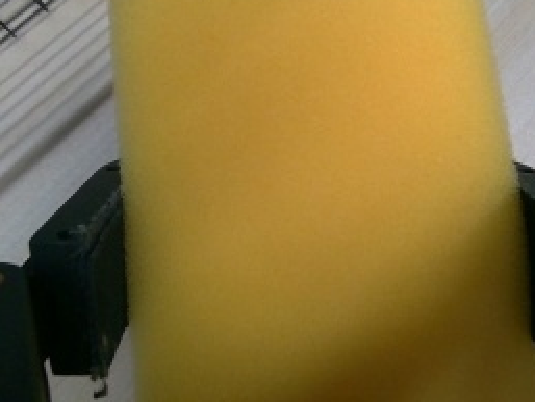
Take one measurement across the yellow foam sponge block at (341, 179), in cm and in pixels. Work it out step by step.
Real size ≈ 7.0 cm
Endpoints: (125, 196), (513, 166)
Apparent size = sqrt((513 - 125)^2 + (196 - 166)^2) = 389 px
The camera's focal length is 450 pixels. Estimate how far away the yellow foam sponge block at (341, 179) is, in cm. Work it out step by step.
Depth = focal length * real size / apparent size = 450 * 7.0 / 389 = 8.1 cm
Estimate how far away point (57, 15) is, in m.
0.154
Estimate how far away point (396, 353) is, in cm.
7.5
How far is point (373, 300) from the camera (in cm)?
7.5
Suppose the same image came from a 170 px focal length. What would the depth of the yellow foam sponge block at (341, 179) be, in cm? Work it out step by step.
Depth = focal length * real size / apparent size = 170 * 7.0 / 389 = 3.1 cm
